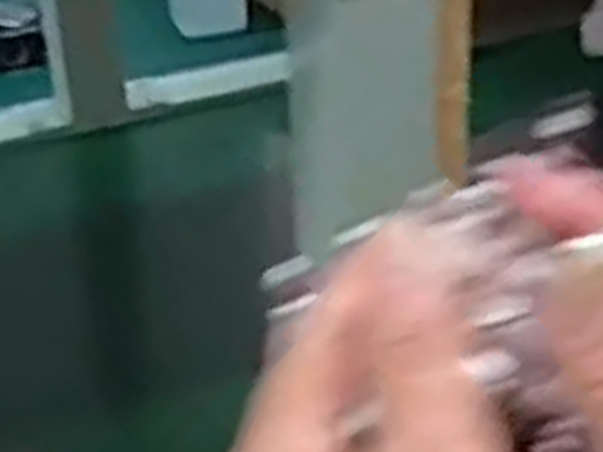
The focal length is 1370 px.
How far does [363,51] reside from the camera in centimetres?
46.7

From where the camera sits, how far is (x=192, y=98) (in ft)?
3.042

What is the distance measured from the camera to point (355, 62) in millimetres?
472

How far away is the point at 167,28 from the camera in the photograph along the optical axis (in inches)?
40.82

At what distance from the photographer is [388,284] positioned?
30.1 centimetres

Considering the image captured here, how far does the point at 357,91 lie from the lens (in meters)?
0.480

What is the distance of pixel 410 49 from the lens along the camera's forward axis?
466mm

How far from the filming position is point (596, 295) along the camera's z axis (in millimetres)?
293

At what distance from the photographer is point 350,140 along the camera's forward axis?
49.4 cm

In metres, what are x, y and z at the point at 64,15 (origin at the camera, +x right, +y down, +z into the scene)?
(-0.159, -0.142, 0.918)

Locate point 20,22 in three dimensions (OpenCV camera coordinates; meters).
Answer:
(-0.207, -0.151, 1.011)
